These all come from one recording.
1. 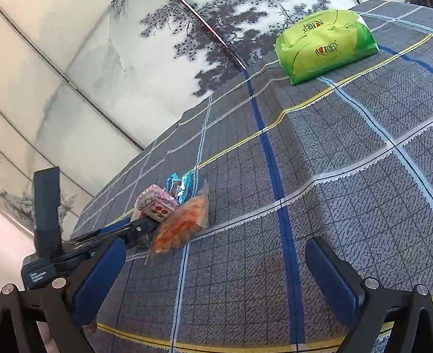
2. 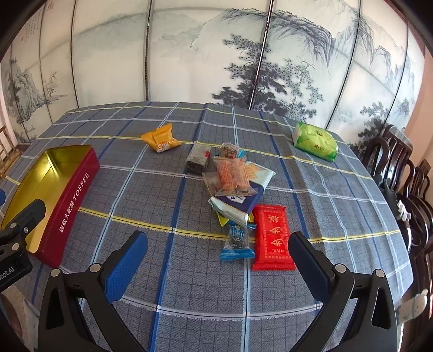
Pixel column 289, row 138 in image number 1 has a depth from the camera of 19.9 cm.
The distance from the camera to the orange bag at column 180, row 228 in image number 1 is 20.5 cm.
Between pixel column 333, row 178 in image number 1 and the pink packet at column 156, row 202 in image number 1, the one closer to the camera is pixel column 333, row 178 in image number 1.
